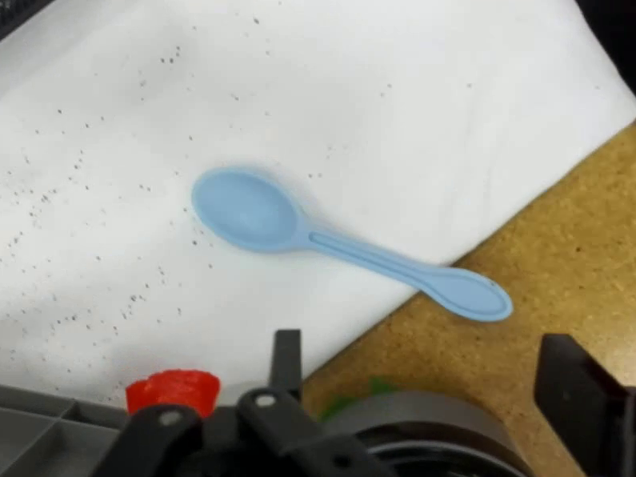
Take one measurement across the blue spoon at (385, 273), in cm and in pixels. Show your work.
Physical size ≈ 14.2 cm
Edges: (194, 184), (489, 322)
Size in the image = √((489 − 194)² + (322 − 184)²) = 326 px
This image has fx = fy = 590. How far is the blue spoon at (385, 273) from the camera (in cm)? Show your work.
Distance = focal length × physical size / size in the image = 590 × 14.2 / 326 = 25.7 cm
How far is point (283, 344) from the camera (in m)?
0.150
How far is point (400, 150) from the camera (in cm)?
25.0
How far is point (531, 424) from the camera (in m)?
0.286
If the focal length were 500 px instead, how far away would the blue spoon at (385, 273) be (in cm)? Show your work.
Distance = focal length × physical size / size in the image = 500 × 14.2 / 326 = 21.8 cm
